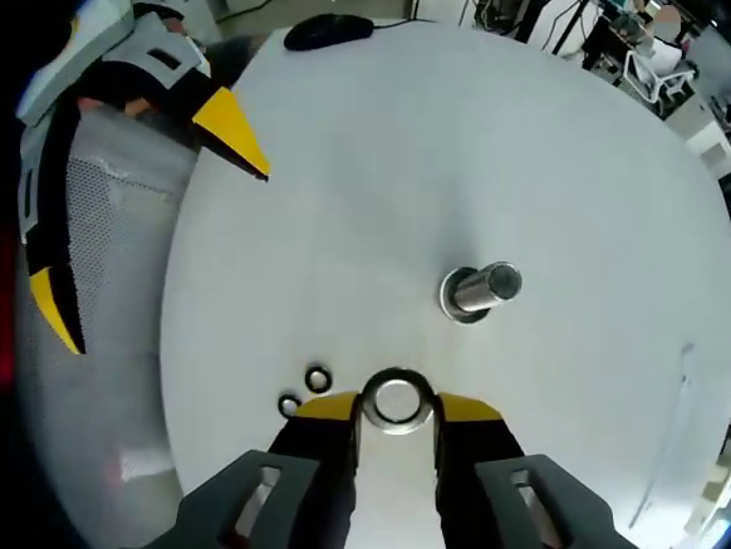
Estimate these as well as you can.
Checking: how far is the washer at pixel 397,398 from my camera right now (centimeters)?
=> 15.2
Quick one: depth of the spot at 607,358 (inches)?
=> 5.7
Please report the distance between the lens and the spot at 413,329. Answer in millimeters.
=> 161
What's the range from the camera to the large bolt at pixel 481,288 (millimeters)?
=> 109
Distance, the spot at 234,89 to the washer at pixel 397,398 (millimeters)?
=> 336
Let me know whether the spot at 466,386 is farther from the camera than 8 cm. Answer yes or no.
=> yes
